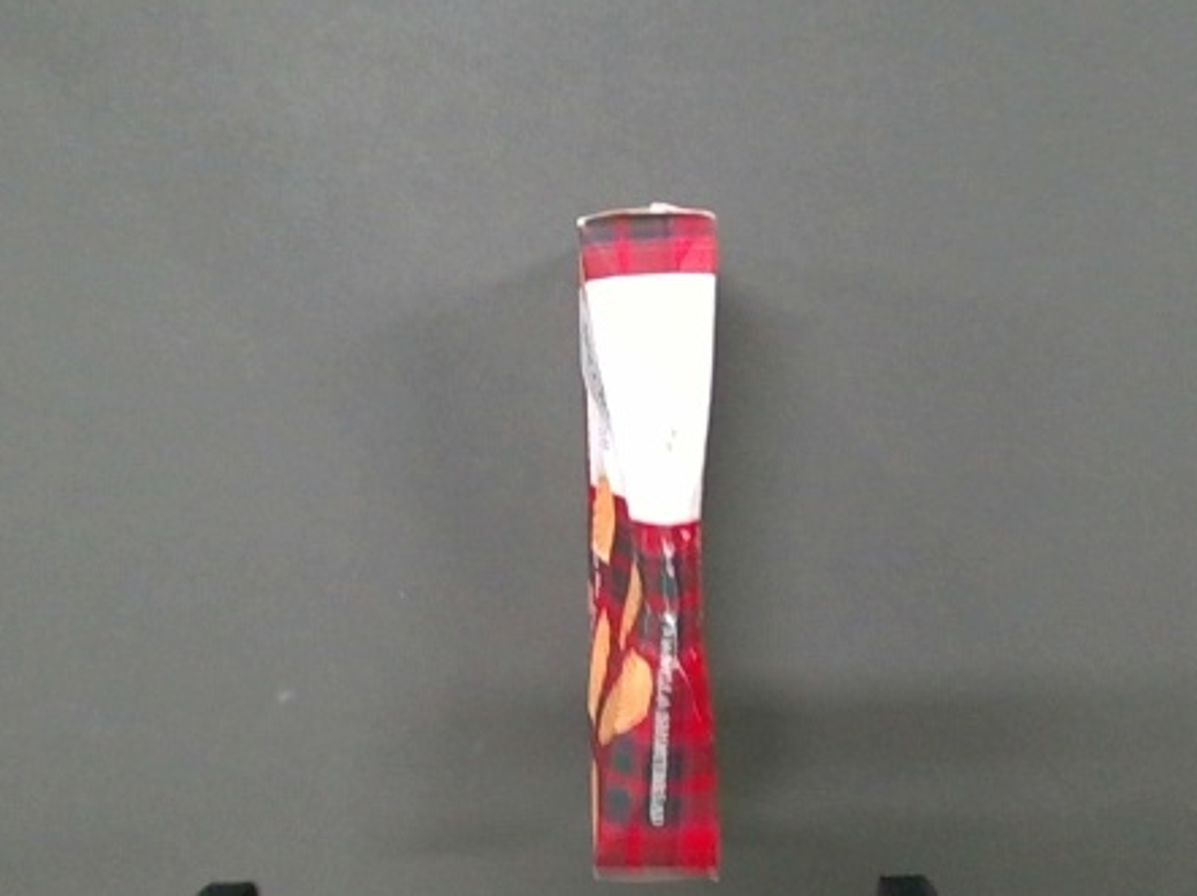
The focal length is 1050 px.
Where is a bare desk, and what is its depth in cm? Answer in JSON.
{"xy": [171, 434], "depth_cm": 42.1}
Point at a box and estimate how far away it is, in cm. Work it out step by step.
Position in the image: (654, 548)
Edge pixels: (646, 209), (650, 875)
Size in pixels = sqrt((650 - 646)^2 + (875 - 209)^2) = 666 px
True size: about 21.0 cm
Depth = focal length * true size / size in pixels = 1050 * 21.0 / 666 = 33.1 cm
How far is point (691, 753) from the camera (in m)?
0.335
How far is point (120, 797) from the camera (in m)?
0.448
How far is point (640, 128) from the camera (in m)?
0.401
